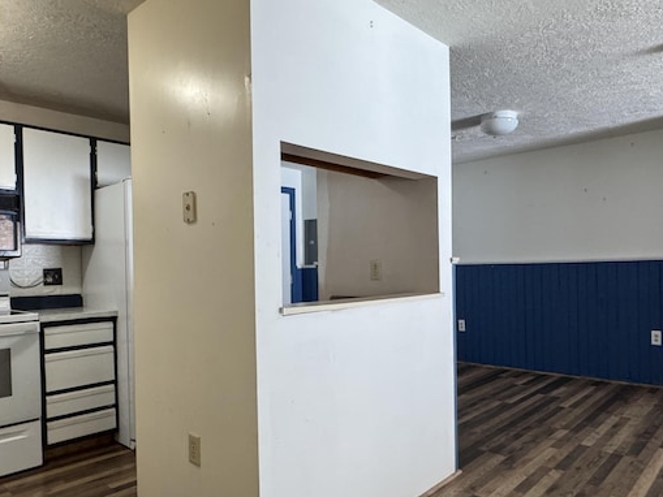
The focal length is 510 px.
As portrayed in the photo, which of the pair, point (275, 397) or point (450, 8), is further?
point (450, 8)

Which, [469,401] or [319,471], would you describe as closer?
[319,471]

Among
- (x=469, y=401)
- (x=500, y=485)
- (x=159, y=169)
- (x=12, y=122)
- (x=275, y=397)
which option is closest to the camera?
(x=275, y=397)

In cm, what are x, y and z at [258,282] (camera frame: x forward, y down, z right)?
(168, 11, -24)

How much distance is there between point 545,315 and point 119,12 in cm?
428

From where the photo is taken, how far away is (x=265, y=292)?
1.70 metres

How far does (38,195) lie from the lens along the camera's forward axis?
10.6 ft

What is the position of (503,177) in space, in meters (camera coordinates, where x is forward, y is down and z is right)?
(5.27, -0.73, 1.77)

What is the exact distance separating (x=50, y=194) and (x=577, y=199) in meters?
4.32

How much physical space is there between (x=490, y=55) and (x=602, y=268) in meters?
2.65

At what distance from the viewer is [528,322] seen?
4.96 metres

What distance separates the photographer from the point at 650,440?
300 centimetres

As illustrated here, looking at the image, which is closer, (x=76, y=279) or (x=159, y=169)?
(x=159, y=169)

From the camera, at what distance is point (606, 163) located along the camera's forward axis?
458cm

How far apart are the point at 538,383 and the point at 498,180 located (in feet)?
6.83

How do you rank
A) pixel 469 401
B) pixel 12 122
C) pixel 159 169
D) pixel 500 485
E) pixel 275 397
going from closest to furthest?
pixel 275 397 < pixel 159 169 < pixel 500 485 < pixel 12 122 < pixel 469 401

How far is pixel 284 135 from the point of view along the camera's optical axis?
178 centimetres

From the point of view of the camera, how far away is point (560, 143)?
477 centimetres

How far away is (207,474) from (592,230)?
4.10 meters

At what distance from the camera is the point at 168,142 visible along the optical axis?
2.04m

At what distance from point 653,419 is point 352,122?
2987 millimetres

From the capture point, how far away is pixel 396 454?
221cm

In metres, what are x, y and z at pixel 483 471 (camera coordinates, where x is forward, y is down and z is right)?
(2.62, 1.17, 0.80)
